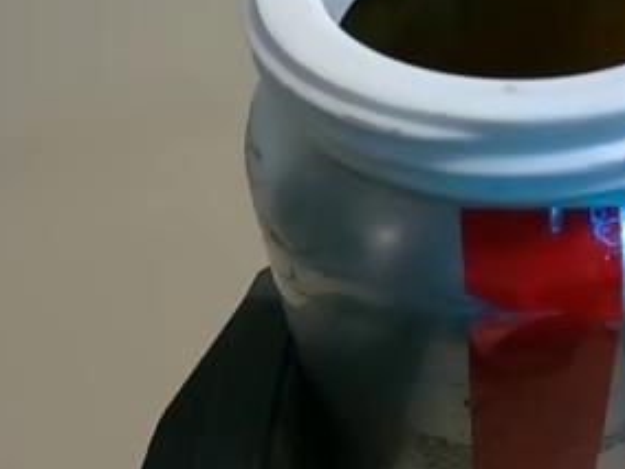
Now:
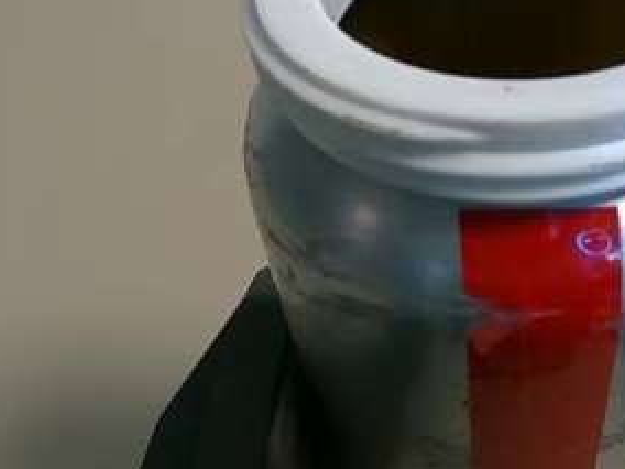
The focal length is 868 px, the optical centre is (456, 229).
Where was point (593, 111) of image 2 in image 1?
moved
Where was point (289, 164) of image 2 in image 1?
on the gripper
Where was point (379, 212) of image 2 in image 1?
moved
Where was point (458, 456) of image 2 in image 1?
on the gripper
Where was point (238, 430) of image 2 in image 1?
on the gripper
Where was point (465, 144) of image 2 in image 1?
moved
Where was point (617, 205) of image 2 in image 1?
moved
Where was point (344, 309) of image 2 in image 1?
on the gripper
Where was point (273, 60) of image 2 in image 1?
on the gripper
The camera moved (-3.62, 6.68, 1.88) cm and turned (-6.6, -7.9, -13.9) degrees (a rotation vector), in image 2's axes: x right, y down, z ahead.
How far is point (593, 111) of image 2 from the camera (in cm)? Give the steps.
Match in image 1: it moved, so can't triangulate
Depth by eye ≈ 6.3 cm
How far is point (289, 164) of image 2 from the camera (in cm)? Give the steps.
Match in image 1: it moves with the camera, so can't triangulate
Depth by eye ≈ 7.5 cm
